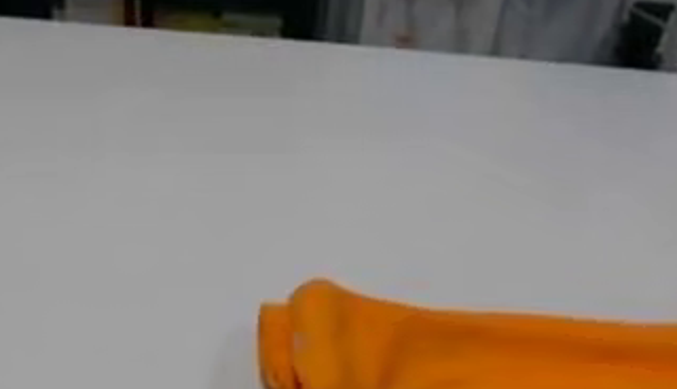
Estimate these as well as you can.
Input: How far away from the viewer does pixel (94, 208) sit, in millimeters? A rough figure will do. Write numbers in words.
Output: three hundred thirty-seven millimetres
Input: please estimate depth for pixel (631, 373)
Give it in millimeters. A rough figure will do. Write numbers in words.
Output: two hundred fifty-seven millimetres
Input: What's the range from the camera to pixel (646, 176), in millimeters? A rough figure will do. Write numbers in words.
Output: four hundred fifty-four millimetres
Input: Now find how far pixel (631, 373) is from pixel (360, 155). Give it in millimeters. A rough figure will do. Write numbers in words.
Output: two hundred seventeen millimetres
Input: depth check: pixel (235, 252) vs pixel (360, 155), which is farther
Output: pixel (360, 155)
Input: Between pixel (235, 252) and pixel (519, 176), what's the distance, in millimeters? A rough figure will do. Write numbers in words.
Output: one hundred ninety-eight millimetres
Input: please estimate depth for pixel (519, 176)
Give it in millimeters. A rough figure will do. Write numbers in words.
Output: four hundred thirty-one millimetres
